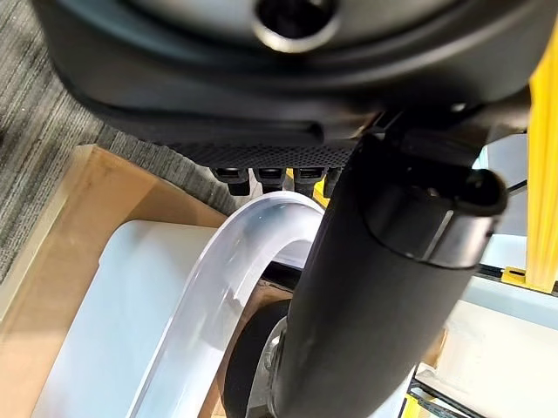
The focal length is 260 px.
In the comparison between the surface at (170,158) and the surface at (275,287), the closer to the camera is the surface at (275,287).
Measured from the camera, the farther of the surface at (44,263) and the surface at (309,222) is the surface at (44,263).
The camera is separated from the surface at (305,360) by 3.3 inches.
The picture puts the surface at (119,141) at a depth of 19.6 inches.
